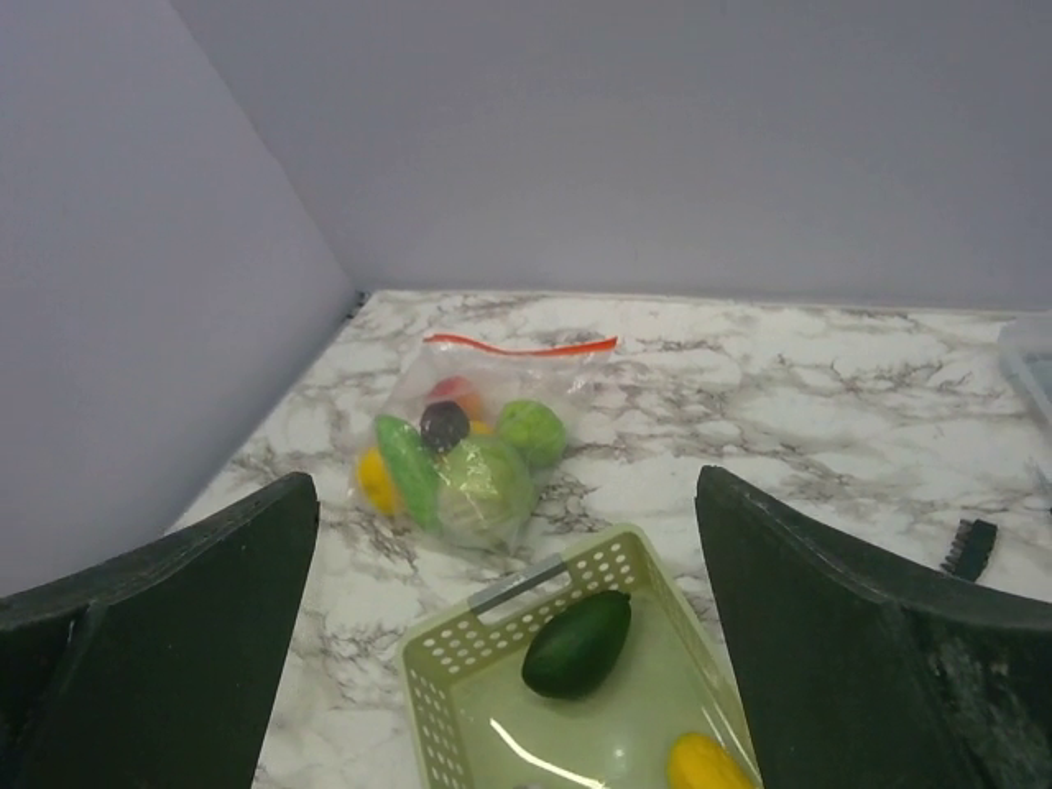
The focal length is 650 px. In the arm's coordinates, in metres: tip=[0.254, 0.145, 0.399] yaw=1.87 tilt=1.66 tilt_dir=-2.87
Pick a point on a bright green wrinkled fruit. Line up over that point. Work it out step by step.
Bright green wrinkled fruit: pixel (487, 493)
Going straight down, the gripper lands: below the picture
Gap right in the picture ≈ -0.131 m
Gap up in the picture ≈ 0.253 m
Picture right, in the arm's axes = (cos(yaw), sin(yaw)) = (cos(1.87), sin(1.87)) = (-0.295, 0.956)
Picture up, in the arm's axes = (-sin(yaw), cos(yaw)) = (-0.956, -0.295)
Move = gap right · picture right + gap up · picture up = -0.131 · (-0.295, 0.956) + 0.253 · (-0.956, -0.295) = (-0.203, -0.200) m
Target = tip + move = (0.254, 0.145) + (-0.203, -0.200) = (0.051, -0.055) m
Distance to move = √((-0.203)² + (-0.200)²) = 0.285 m
Lined up before the move (within 0.02 m)? 0.285 ≥ 0.02, so no
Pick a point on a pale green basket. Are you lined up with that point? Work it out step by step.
Pale green basket: pixel (484, 732)
Going straight down, the gripper lands: below the picture
Gap right in the picture ≈ -0.157 m
Gap up in the picture ≈ 0.083 m
Picture right, in the arm's axes = (cos(yaw), sin(yaw)) = (cos(1.87), sin(1.87)) = (-0.295, 0.956)
Picture up, in the arm's axes = (-sin(yaw), cos(yaw)) = (-0.956, -0.295)
Move = gap right · picture right + gap up · picture up = -0.157 · (-0.295, 0.956) + 0.083 · (-0.956, -0.295) = (-0.033, -0.175) m
Target = tip + move = (0.254, 0.145) + (-0.033, -0.175) = (0.221, -0.030) m
Distance to move = √((-0.033)² + (-0.175)²) = 0.178 m
Lined up (within 0.02 m)? 0.178 ≥ 0.02, so no
